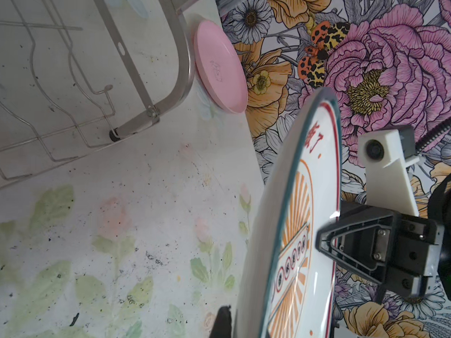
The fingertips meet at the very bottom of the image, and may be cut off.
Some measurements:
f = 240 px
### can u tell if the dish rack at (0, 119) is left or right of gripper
left

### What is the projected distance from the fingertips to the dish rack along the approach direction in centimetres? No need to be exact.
16 cm

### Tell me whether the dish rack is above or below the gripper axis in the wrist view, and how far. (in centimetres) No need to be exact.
4 cm up

